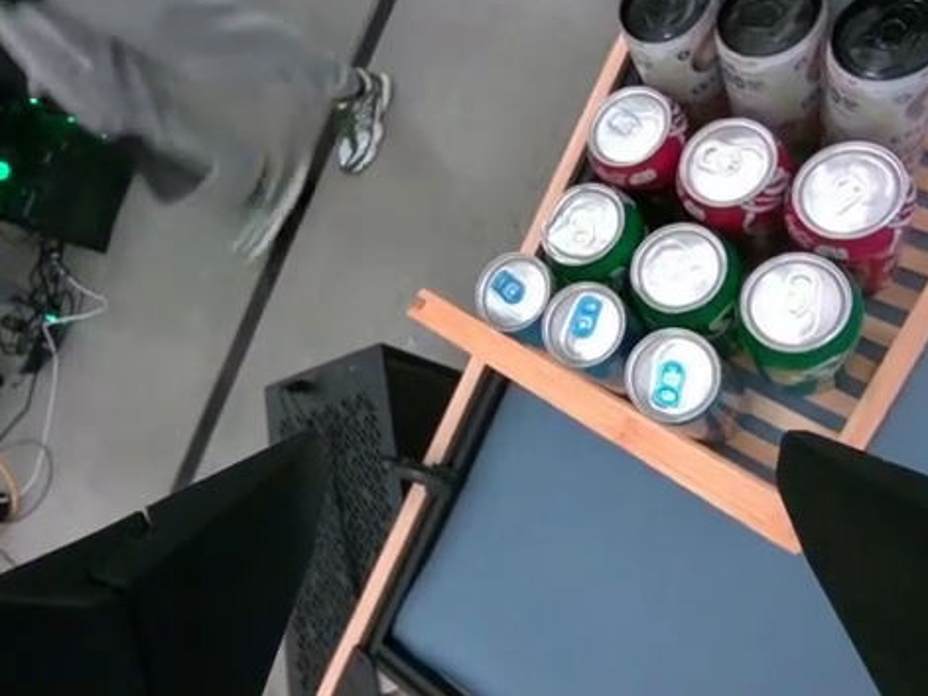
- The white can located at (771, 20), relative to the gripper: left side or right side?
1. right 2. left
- 1. right
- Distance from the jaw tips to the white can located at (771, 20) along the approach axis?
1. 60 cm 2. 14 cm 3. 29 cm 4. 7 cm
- 3. 29 cm
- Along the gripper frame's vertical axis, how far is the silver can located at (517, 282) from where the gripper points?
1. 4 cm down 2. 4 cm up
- 1. 4 cm down
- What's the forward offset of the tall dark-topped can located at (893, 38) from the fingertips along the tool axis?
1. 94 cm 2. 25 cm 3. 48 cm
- 2. 25 cm
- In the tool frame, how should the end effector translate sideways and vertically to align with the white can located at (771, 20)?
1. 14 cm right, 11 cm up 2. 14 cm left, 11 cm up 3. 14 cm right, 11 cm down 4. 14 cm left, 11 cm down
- 1. 14 cm right, 11 cm up
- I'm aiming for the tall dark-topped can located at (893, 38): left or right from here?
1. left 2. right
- 2. right
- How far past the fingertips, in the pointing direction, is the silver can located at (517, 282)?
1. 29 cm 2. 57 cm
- 1. 29 cm
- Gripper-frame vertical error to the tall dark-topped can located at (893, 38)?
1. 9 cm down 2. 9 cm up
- 2. 9 cm up
